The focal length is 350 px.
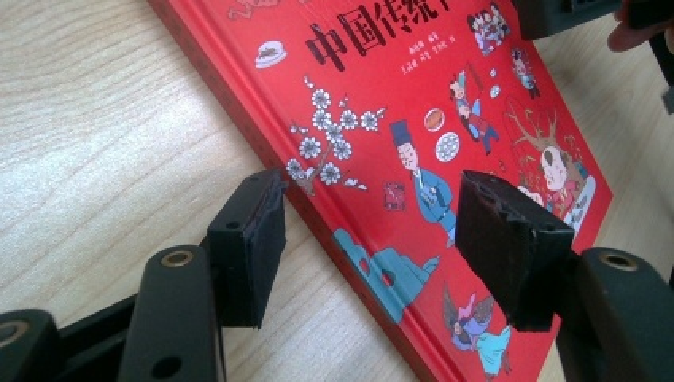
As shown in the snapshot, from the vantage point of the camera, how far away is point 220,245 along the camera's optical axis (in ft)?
0.217

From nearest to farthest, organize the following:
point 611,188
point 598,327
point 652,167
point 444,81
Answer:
point 598,327, point 444,81, point 611,188, point 652,167

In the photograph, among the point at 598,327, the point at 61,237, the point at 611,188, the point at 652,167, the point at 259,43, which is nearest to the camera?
the point at 598,327

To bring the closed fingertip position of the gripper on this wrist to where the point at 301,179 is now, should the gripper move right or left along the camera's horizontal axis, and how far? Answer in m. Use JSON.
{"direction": "left", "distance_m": 0.020}

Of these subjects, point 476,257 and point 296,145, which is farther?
point 296,145

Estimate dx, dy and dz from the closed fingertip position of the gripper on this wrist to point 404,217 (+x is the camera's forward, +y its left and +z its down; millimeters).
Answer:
(10, -15, 2)

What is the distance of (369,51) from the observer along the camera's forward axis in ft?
0.421

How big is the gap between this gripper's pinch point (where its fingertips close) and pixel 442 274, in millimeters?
40

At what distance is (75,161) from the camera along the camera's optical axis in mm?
85

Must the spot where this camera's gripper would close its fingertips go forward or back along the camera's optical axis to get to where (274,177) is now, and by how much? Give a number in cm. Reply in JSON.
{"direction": "back", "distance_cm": 2.5}

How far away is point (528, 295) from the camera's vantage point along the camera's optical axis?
0.225 feet

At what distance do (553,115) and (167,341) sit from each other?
21.5 centimetres

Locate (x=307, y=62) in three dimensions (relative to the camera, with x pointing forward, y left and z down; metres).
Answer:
(0.113, 0.010, -0.042)

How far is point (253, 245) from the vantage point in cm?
6.7

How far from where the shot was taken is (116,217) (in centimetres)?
8.7

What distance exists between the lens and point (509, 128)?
0.167 m

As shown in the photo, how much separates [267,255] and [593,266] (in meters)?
0.063

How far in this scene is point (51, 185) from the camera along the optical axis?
82 millimetres

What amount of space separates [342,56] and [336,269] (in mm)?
74

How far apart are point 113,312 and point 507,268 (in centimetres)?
7.7

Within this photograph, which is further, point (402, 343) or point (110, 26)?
point (402, 343)

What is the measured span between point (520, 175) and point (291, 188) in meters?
0.118

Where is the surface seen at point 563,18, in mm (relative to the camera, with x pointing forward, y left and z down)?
(153, -101, -77)

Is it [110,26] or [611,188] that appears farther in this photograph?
[611,188]

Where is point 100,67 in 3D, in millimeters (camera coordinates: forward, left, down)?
(92, 63, -33)

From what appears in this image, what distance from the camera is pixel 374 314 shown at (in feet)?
0.392

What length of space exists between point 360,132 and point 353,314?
6.2cm
